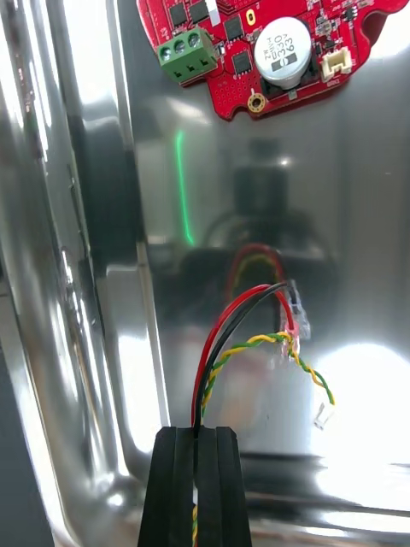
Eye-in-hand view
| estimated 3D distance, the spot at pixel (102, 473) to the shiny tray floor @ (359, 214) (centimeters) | 18 |
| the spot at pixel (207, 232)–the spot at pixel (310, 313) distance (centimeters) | 5 |
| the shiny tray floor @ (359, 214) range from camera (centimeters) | 13 |
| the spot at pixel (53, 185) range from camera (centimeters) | 14 |
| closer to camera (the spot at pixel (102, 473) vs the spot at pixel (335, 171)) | spot at pixel (335, 171) |
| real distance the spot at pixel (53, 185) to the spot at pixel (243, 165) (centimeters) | 8 |
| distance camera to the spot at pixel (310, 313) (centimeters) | 14 |
